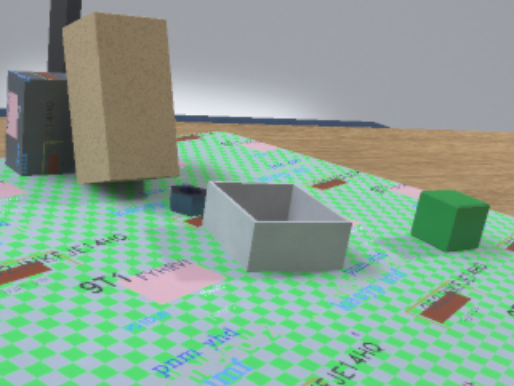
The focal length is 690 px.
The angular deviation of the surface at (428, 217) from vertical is 0 degrees.
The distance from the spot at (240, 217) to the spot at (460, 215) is 17 cm.
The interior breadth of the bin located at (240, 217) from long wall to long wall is 6 cm.
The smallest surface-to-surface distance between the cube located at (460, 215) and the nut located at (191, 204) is 15 cm.
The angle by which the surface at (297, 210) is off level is 89 degrees.
